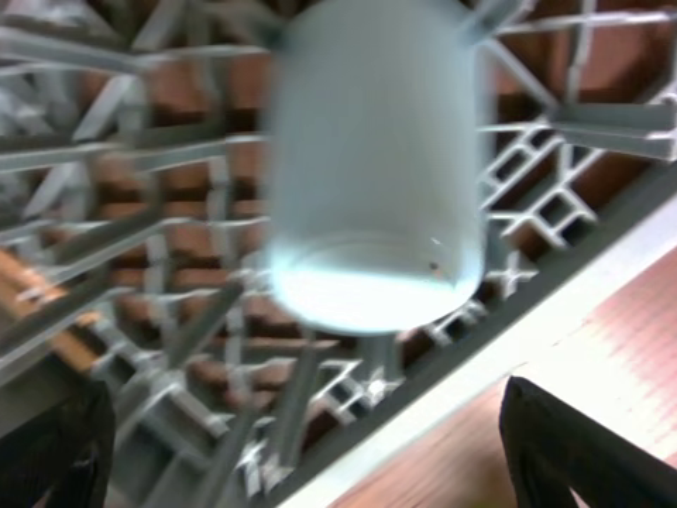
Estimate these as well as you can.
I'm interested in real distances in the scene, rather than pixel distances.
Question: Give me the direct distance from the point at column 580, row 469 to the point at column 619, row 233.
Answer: 14.0cm.

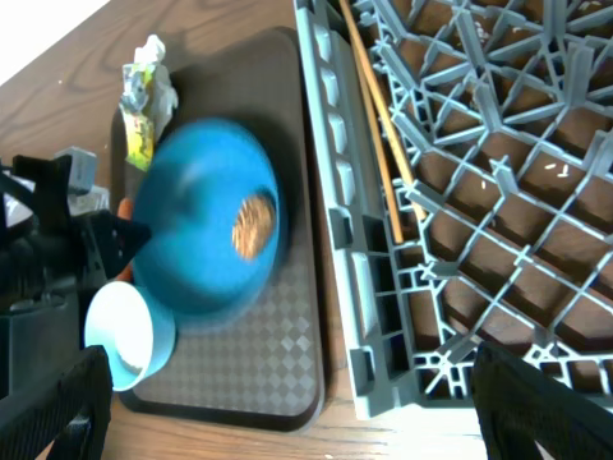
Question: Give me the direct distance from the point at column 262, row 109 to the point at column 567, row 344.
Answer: 34.8cm.

